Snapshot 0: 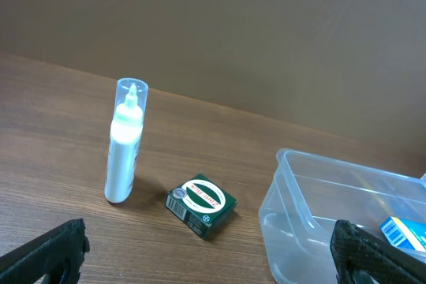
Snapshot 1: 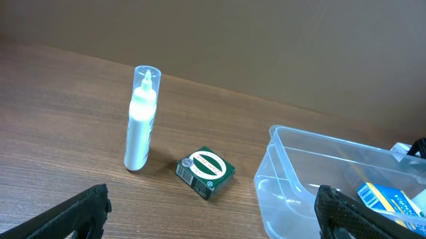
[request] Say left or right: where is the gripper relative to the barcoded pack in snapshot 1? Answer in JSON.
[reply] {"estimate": "left"}
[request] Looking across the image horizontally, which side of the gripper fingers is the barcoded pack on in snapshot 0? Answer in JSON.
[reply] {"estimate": "right"}
